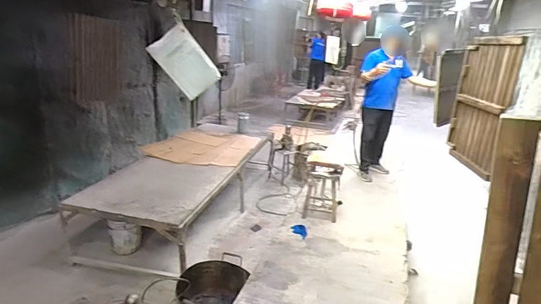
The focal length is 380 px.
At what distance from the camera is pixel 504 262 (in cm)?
69.6

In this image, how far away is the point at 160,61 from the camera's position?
42.23 inches

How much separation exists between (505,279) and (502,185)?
0.186 metres

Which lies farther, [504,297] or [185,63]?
[185,63]

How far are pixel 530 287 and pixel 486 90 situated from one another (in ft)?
6.338

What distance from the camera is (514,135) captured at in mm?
633

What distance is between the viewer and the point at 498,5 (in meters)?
2.057

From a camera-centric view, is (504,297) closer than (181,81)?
Yes

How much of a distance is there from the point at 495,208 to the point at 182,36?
879 mm

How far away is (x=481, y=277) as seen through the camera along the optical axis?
2.399 feet

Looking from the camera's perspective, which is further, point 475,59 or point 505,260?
point 475,59

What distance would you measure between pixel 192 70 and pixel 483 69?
1.957 meters

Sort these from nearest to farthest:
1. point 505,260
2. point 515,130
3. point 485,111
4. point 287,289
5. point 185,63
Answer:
point 515,130 < point 505,260 < point 185,63 < point 485,111 < point 287,289

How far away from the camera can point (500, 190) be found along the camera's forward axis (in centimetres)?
67.0

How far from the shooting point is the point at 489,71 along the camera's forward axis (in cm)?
226.1

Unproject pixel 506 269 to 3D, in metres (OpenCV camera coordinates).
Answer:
(0.434, 0.216, 0.700)

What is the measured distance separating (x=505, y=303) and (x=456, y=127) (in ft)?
6.619

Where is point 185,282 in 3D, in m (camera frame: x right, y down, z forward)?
(-0.614, 0.944, 2.761)

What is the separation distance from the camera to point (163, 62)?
107.6cm

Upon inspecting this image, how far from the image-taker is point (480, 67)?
2.345m

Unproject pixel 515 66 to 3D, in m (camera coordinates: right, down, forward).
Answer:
(1.266, -0.443, 1.963)

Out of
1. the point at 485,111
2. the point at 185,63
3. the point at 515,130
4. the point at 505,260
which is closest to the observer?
the point at 515,130

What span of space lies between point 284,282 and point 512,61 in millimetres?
1856
